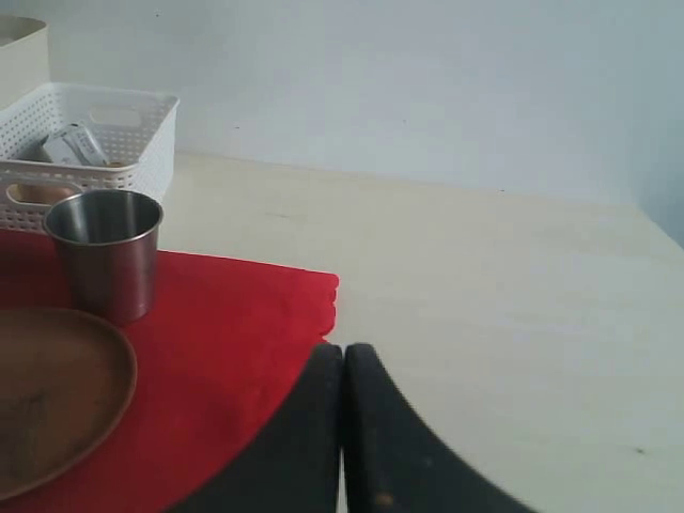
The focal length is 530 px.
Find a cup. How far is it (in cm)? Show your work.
Pixel: (103, 232)
Edges: (93, 313), (106, 189)
Size in pixels = sqrt((106 - 93)**2 + (313 - 189)**2) = 125 px
Physical size ~ 9.3 cm
Depth = focal length * physical size / size in pixels = 530 * 9.3 / 125 = 39.4 cm
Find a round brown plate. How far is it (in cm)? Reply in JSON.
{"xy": [67, 363], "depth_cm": 34.7}
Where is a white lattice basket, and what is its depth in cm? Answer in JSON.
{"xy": [131, 123], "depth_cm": 61.6}
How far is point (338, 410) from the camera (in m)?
0.092
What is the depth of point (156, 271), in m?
0.436
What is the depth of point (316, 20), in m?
0.601
